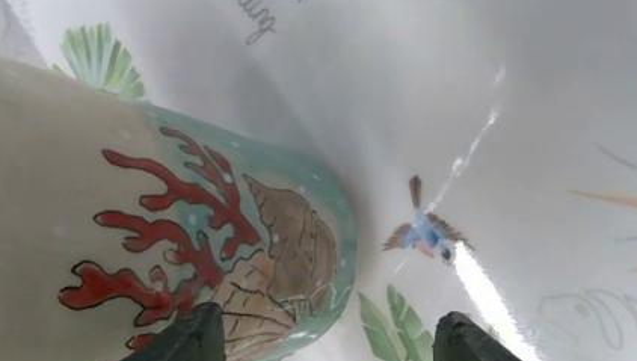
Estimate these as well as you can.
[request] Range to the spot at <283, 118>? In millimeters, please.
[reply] ~244 mm.
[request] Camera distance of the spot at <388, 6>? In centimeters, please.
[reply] ~21.0 cm.
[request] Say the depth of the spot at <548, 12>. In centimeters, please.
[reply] ~18.4 cm.
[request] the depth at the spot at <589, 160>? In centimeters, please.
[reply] ~18.6 cm.
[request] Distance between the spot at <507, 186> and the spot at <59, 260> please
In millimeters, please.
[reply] ~133 mm.
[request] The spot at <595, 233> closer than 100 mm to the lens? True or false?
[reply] False.
